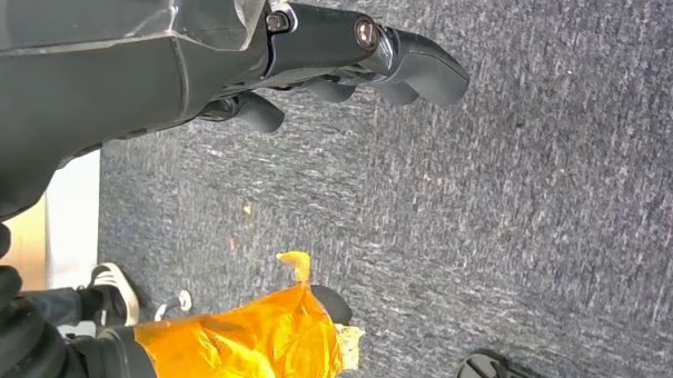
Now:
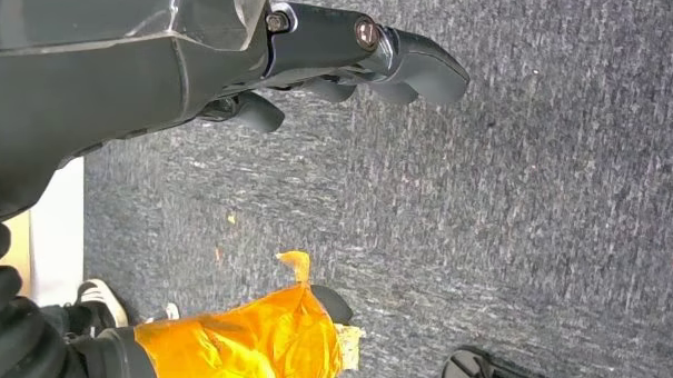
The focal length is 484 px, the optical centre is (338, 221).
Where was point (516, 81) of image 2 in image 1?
[548, 81]
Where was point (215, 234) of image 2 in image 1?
[230, 223]
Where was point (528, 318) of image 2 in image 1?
[549, 325]
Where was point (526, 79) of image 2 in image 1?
[559, 79]
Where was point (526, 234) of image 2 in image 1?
[551, 239]
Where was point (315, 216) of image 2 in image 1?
[333, 210]
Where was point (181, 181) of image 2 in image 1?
[198, 169]
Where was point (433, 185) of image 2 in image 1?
[456, 184]
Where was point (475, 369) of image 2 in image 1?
[491, 374]
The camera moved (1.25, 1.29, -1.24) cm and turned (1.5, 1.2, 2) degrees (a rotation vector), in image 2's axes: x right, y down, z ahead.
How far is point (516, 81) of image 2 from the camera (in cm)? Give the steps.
Match in image 1: (548, 81)
Lens distortion: small
Without the rotation = (548, 81) rotated by (-1.5, -1.2, -2) degrees = (530, 89)
Parallax in x = 530 − 516 = 14 px
Pixels from centre = 530 − 338 = 192 px
Depth = (focal length × move right − pixels from centre × move ahead) / parallax = (484 × 1.25 − 192 × (-1.24)) / 14 = (605 − (-238.08)) / 14 = 843.08 / 14 = 60.2 cm
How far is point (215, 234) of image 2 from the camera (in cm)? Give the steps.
Match in image 1: (230, 223)
Lens distortion: small
Without the rotation = (230, 223) rotated by (-1.5, -1.2, -2) degrees = (220, 240)
Parallax in y = 240 − 234 = 6 px, too small to triangulate
Estimated depth ≈ 96.4 cm
